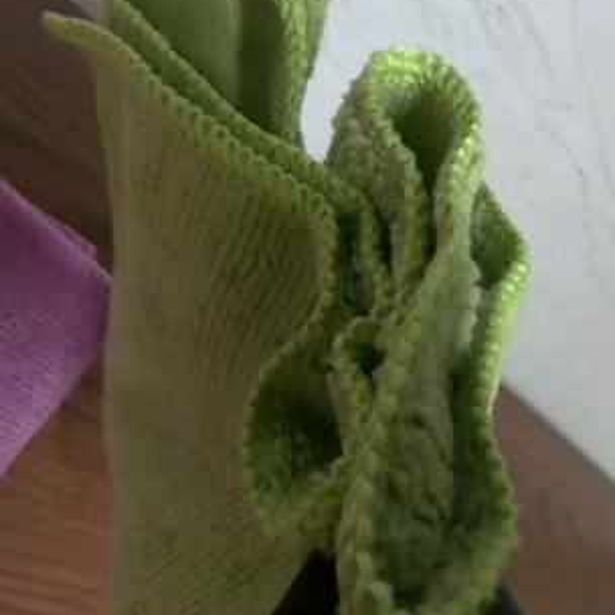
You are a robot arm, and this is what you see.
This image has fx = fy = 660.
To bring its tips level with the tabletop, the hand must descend 0.21 meters.
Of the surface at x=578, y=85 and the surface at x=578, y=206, the surface at x=578, y=85 is higher.
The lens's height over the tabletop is 0.26 meters.
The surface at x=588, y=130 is 0.16 meters above the tabletop.
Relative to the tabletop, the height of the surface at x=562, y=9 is 0.17 meters.
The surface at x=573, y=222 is 0.12 meters above the tabletop.
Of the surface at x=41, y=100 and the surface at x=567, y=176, the surface at x=41, y=100 is lower.
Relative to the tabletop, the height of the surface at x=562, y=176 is 0.13 meters.
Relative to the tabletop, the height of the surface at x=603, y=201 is 0.15 meters.
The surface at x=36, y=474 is 0.00 meters above the tabletop.
